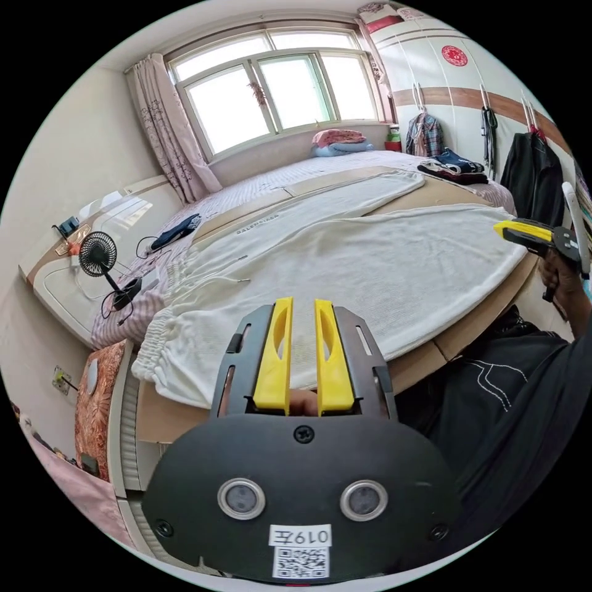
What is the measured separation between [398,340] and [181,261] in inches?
26.98

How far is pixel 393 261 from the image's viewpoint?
1.086 feet

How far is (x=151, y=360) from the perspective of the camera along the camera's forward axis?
286 mm

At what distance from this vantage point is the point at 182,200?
2061 mm

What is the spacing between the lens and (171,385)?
0.254 meters

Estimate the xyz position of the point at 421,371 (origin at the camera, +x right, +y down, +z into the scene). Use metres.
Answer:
(0.177, 0.103, 0.201)

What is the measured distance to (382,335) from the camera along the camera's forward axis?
0.243 m

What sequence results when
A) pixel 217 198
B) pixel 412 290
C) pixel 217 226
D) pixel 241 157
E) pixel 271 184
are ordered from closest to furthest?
pixel 412 290 → pixel 217 226 → pixel 271 184 → pixel 217 198 → pixel 241 157

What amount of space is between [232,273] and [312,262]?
19.6cm

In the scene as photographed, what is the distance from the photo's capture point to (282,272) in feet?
1.254

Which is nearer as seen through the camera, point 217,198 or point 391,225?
point 391,225

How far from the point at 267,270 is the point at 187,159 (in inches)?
113.05

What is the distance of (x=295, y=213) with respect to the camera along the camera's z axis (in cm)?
61.8

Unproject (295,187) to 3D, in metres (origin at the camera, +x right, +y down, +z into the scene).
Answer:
(-0.019, -0.692, 0.942)

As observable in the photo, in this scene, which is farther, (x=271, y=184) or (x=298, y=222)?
(x=271, y=184)

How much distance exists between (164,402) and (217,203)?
1.823 metres

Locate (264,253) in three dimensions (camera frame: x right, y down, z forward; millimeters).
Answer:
(-85, -118, 429)

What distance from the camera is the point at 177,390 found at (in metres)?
0.247

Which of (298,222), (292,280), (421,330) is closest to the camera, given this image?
(421,330)

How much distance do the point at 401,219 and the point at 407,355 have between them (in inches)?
15.50

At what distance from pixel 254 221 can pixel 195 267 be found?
0.316m

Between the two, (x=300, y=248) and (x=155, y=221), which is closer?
(x=300, y=248)

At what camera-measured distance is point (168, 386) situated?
0.253 metres
